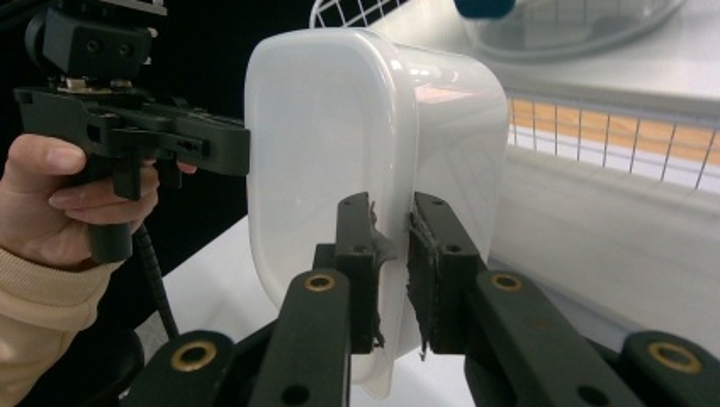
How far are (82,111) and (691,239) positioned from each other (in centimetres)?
43.1

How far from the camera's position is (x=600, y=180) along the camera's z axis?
0.374 m

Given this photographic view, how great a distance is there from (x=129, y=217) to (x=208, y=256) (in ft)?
1.046

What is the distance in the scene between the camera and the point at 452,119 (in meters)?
0.130

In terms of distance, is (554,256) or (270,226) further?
(554,256)

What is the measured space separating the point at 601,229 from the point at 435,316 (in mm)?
330

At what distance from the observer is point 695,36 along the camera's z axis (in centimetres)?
18.2

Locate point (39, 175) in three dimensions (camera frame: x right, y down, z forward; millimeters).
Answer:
(-173, -15, 198)

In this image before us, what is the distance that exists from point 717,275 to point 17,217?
0.480 metres

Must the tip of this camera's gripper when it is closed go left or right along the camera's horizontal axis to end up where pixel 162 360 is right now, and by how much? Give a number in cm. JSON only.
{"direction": "left", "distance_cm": 3.7}

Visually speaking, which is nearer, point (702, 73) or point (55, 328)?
point (702, 73)

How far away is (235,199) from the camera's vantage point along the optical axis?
127.8cm

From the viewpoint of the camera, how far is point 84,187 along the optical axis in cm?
21.8

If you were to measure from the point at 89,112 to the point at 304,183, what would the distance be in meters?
0.113

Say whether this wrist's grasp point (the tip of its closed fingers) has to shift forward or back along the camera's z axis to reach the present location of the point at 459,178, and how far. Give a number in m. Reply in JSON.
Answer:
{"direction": "forward", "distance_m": 0.031}

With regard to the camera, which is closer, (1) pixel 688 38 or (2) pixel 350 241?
(2) pixel 350 241

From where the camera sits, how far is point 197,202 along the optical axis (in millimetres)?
1188

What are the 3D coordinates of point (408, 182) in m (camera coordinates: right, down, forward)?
(0.014, -0.006, 0.103)

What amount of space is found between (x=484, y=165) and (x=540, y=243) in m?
0.232

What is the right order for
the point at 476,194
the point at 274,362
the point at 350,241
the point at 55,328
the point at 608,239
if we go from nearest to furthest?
the point at 274,362
the point at 350,241
the point at 476,194
the point at 55,328
the point at 608,239

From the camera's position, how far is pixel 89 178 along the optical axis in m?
0.222

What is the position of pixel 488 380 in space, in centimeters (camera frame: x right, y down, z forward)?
(2.3, 3.2, 6.5)

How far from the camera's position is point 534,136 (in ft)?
1.495

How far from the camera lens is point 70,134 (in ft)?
0.602

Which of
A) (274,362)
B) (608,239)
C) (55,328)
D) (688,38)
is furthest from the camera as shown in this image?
(608,239)

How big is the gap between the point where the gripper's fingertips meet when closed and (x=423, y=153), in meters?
0.027

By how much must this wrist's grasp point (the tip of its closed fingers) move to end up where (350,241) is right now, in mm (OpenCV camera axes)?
(-11, 2, -34)
